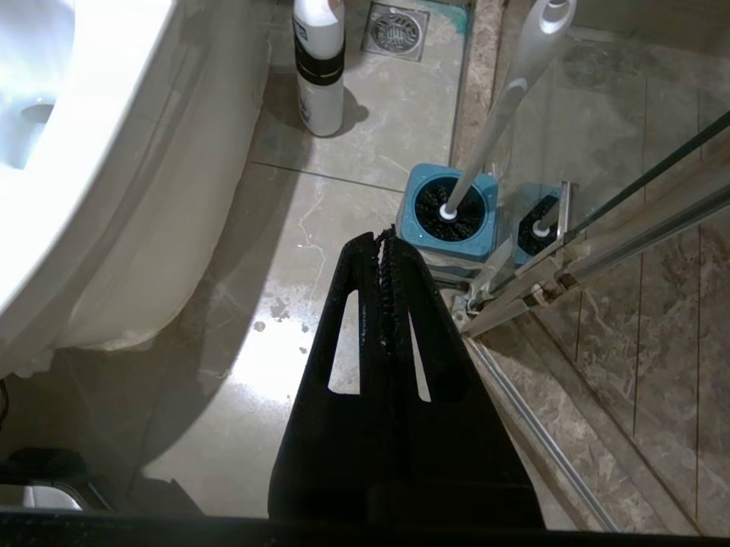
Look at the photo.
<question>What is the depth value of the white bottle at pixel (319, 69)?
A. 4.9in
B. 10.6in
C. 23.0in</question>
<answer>C. 23.0in</answer>
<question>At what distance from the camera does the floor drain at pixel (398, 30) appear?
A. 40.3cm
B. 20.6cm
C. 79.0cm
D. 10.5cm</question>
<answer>C. 79.0cm</answer>
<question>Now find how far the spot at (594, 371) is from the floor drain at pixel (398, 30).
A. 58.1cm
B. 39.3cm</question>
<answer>A. 58.1cm</answer>
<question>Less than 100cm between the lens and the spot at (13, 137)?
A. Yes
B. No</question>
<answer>A. Yes</answer>
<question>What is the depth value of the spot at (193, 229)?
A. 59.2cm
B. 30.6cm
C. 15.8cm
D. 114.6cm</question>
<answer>A. 59.2cm</answer>
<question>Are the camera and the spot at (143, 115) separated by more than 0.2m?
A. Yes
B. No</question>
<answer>A. Yes</answer>
